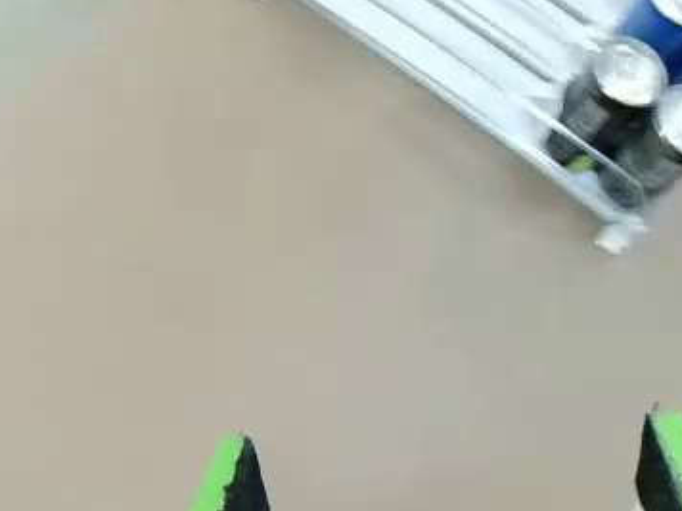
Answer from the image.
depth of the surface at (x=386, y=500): 46.4 centimeters
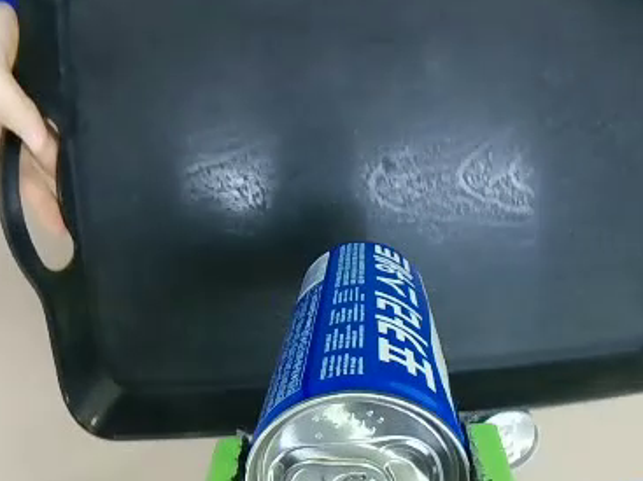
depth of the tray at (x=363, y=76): 34.3 centimeters
